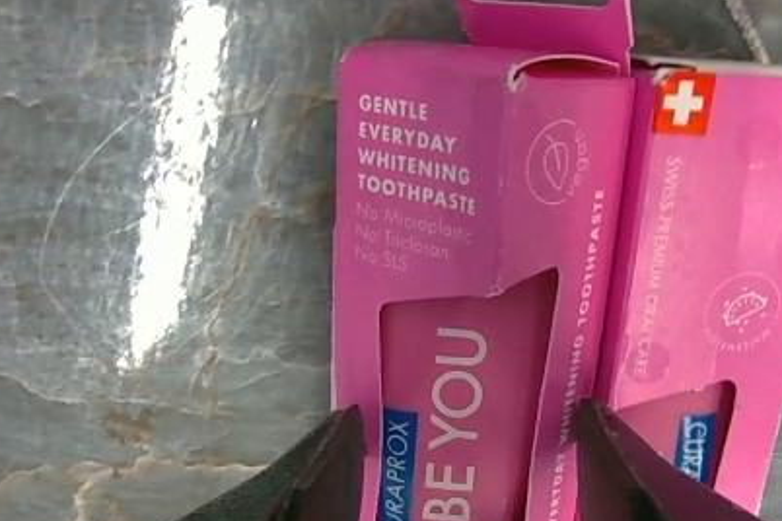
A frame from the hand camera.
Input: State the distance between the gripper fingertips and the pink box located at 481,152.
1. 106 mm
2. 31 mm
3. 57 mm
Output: 3
